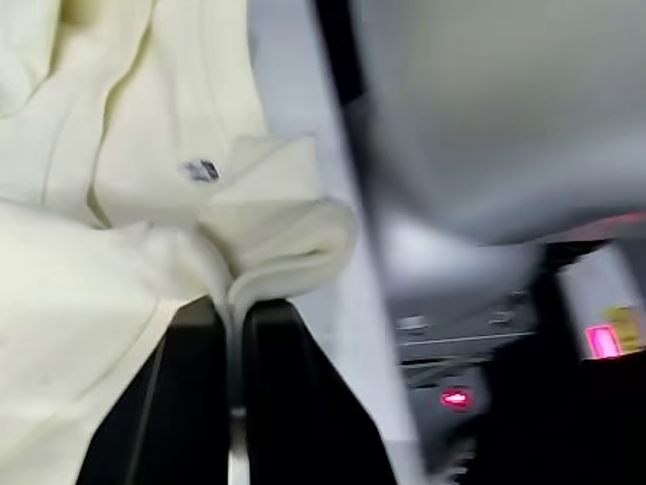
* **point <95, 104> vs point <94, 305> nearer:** Point <94, 305>.
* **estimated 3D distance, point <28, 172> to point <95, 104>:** 3.9 centimetres.
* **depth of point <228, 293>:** 8.6 centimetres.
